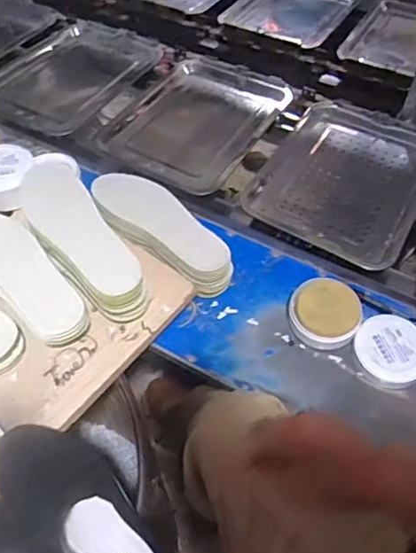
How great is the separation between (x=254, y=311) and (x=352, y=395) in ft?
0.612

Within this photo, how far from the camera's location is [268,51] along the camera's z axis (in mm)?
1181

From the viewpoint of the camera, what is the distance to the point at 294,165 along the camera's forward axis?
3.078 feet

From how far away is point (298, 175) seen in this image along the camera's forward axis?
91.2 cm

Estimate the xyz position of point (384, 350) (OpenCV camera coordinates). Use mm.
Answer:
(246, 103, 686)

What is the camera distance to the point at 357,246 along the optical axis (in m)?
0.777

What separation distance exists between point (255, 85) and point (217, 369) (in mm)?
626

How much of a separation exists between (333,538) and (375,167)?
24.95 inches

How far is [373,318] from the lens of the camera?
71.6cm

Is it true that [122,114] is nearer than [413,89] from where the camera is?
No

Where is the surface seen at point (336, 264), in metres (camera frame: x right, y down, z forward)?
(0.204, -0.019, 0.780)

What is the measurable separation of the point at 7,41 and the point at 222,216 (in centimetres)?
81.7

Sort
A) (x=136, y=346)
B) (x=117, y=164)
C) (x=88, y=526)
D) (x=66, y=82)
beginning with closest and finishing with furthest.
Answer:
(x=88, y=526)
(x=136, y=346)
(x=117, y=164)
(x=66, y=82)

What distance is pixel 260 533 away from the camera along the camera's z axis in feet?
1.725

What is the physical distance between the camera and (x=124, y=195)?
787 mm

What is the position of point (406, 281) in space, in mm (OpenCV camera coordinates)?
(315, 7, 775)

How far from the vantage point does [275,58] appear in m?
1.175

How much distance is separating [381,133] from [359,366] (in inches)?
19.38

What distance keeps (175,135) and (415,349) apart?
0.979 meters

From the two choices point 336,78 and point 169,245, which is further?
point 336,78

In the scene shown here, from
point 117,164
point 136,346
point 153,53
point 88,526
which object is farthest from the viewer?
point 153,53

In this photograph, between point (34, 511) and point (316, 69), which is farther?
point (316, 69)

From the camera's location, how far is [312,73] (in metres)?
1.176
